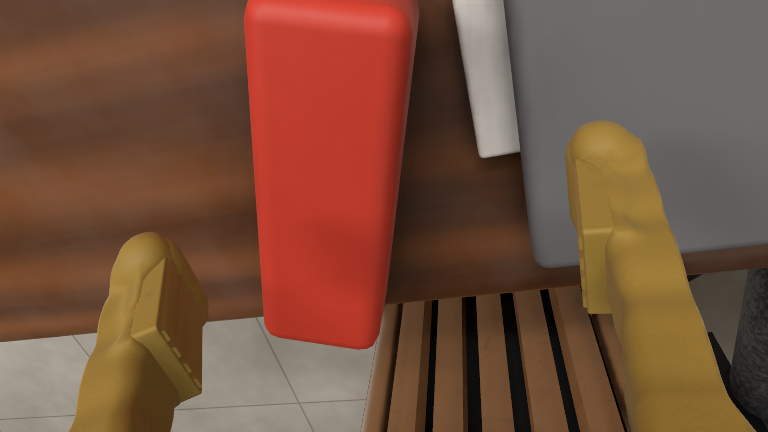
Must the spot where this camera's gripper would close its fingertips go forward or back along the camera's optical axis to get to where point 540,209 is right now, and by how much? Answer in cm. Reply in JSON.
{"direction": "forward", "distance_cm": 4.9}

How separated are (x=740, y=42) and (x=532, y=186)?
72mm

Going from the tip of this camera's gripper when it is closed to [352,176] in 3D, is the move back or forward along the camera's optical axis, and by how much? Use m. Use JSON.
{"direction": "forward", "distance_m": 0.030}

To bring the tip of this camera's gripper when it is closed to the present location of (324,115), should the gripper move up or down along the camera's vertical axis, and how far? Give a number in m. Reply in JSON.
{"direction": "up", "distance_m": 0.033}

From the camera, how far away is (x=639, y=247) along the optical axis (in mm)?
87

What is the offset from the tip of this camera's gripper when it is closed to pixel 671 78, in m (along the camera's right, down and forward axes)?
(0.090, -0.044, 0.018)

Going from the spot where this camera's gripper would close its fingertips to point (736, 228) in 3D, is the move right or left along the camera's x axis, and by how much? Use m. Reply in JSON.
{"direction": "right", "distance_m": 0.128}

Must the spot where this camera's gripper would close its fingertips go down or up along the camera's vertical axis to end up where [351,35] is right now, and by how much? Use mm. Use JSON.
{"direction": "up", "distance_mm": 52}

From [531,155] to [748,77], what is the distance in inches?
2.58

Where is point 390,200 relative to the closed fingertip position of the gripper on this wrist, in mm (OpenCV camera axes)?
(5, -7, 38)

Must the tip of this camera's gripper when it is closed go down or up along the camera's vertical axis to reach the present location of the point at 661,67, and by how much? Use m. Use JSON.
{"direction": "up", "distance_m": 0.047}

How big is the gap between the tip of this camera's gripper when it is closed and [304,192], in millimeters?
44

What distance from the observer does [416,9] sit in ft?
0.530

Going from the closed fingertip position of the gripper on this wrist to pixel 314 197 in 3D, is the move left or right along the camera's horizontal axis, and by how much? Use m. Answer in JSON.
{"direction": "left", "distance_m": 0.020}

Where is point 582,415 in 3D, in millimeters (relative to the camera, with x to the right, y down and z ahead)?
(146, 146, 371)

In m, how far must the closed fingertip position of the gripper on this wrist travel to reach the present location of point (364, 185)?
0.033

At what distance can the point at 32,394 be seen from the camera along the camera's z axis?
169.4cm

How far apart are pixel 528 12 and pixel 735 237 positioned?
11.2 centimetres

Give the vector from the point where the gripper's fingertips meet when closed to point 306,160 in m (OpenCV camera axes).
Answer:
(-0.022, -0.020, 0.028)

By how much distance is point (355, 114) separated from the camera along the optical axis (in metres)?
0.153
